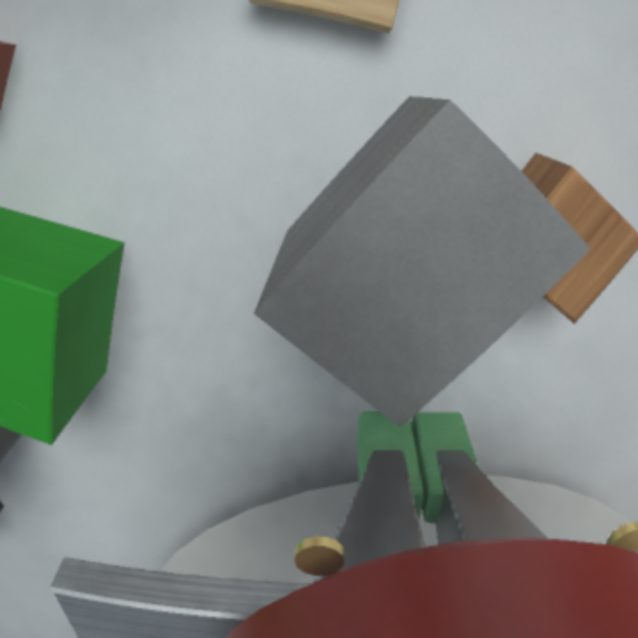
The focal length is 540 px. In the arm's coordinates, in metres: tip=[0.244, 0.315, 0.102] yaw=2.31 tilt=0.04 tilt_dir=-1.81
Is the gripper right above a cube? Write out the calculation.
Cube: at (591, 225)
Going straight down, the gripper lands at: (392, 327)
Gap right in the image ≈ 0.041 m
Gap up in the image ≈ 0.039 m
Image right, in the arm's axes = (cos(yaw), sin(yaw)) = (cos(2.31), sin(2.31)) = (-0.674, 0.739)
Image up, in the arm's axes = (-sin(yaw), cos(yaw)) = (-0.739, -0.674)
Move = gap right · image right + gap up · image up = 0.041 · (-0.674, 0.739) + 0.039 · (-0.739, -0.674) = (-0.056, 0.004) m
New position = tip + move = (0.244, 0.315) + (-0.056, 0.004) = (0.188, 0.319) m
Distance to move = √((-0.056)² + 0.004²) = 0.056 m
Lined up (within 0.02 m)? 0.056 ≥ 0.02, so no
